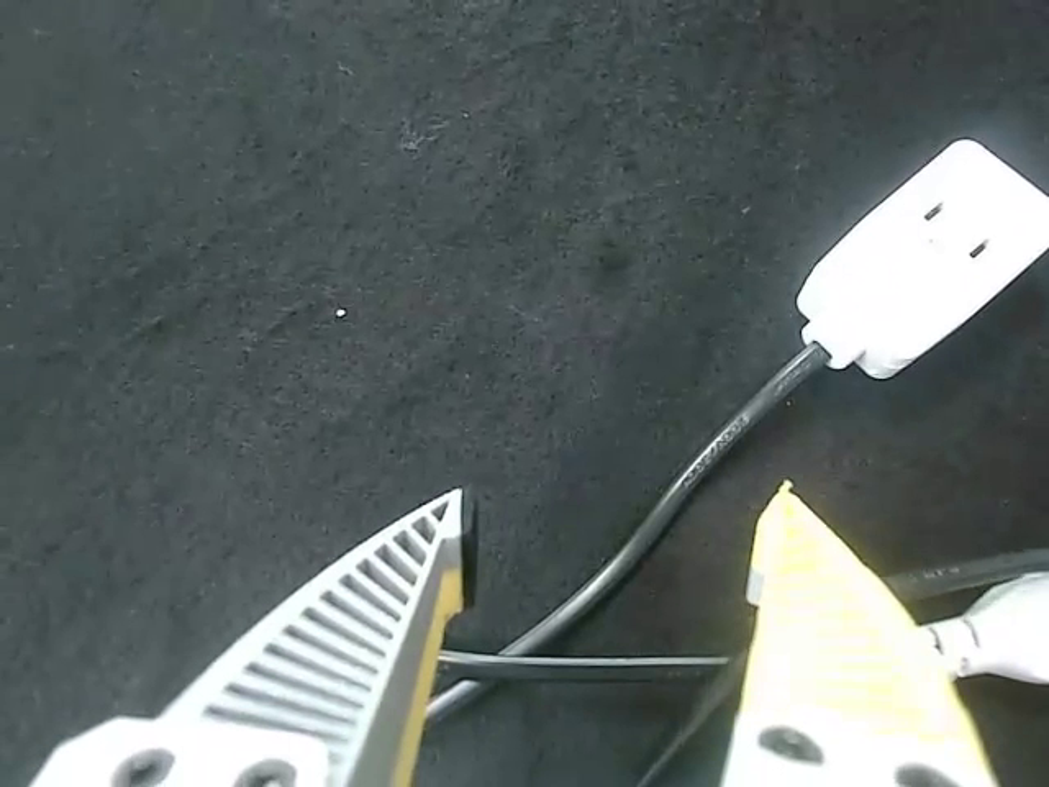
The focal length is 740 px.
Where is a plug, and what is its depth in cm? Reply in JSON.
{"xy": [962, 228], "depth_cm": 15.6}
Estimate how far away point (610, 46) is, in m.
0.199
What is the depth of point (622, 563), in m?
0.161
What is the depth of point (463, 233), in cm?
18.8
